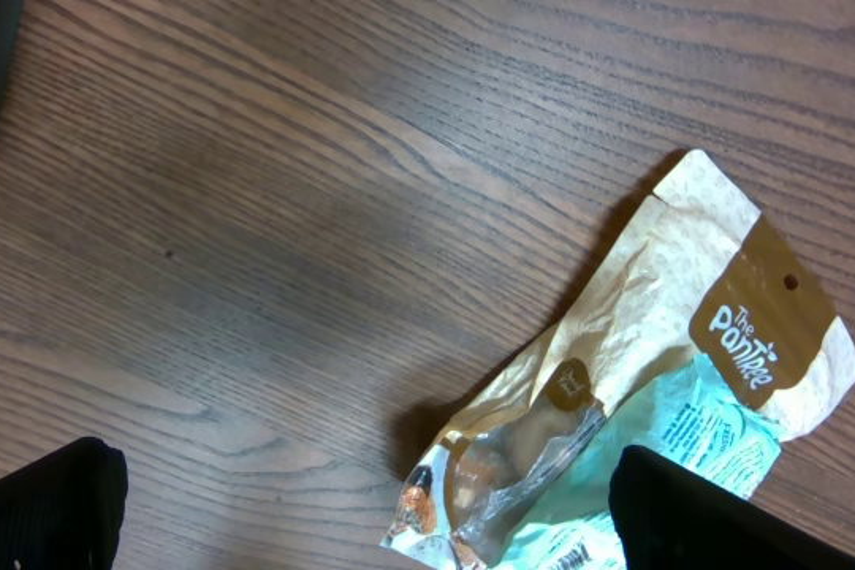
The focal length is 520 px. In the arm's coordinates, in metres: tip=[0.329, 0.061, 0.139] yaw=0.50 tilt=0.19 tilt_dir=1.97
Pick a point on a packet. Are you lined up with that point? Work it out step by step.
Packet: pixel (700, 287)
Spot straight below the gripper: (353, 276)
Offset right in the image ≈ 0.149 m
Offset up in the image ≈ 0.002 m
Image right, in the arm's axes = (cos(yaw), sin(yaw)) = (cos(0.50), sin(0.50)) = (0.878, 0.479)
Image up, in the arm's axes = (-sin(yaw), cos(yaw)) = (-0.479, 0.878)
Move = offset right × image right + offset up × image up = 0.149 × (0.878, 0.479) + 0.002 × (-0.479, 0.878) = (0.130, 0.073) m
Goal = tip + move = (0.329, 0.061) + (0.130, 0.073) = (0.459, 0.134) m
Length of the move = √(0.130² + 0.073²) = 0.149 m
Lined up (within 0.02 m)? 0.149 ≥ 0.02, so no
